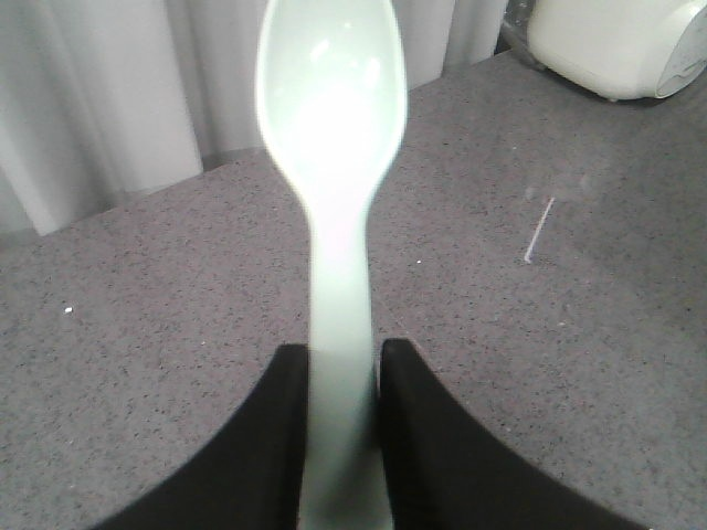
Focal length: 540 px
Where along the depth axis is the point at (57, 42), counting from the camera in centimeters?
49.9 centimetres or so.
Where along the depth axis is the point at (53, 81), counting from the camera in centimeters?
51.8 centimetres or so.
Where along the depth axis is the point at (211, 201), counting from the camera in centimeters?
61.1 centimetres or so.
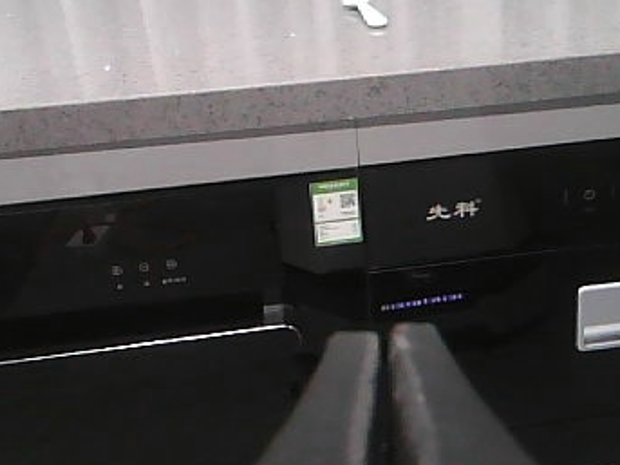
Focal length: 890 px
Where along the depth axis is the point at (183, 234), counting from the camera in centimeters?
84.0 centimetres or so.
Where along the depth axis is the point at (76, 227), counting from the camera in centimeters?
82.9 centimetres or so.
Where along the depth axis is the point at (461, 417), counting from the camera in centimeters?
9.4 centimetres or so.
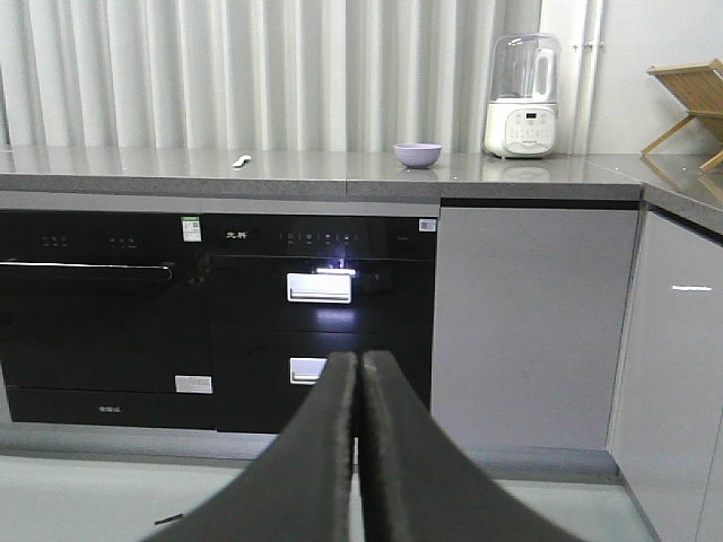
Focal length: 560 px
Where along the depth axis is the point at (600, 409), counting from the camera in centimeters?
149.0 centimetres or so.
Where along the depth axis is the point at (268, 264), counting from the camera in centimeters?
143.2 centimetres or so.
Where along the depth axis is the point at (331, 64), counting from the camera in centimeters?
187.8 centimetres or so.
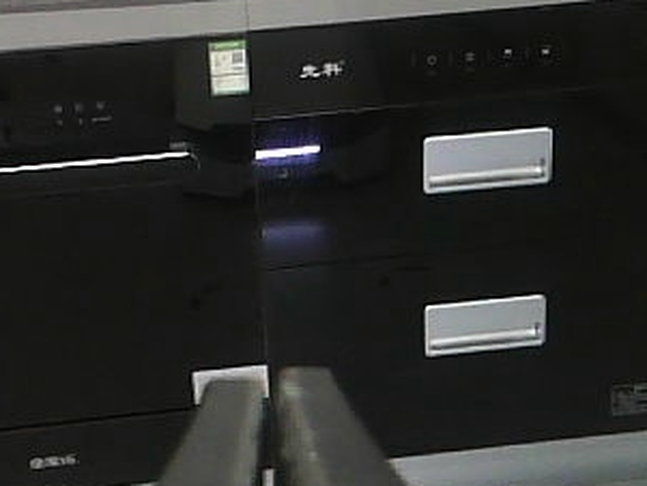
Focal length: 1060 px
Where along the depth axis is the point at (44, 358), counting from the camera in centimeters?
134.0 centimetres or so.
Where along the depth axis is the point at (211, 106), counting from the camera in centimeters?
123.7 centimetres or so.
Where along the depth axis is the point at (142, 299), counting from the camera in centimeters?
132.6 centimetres or so.
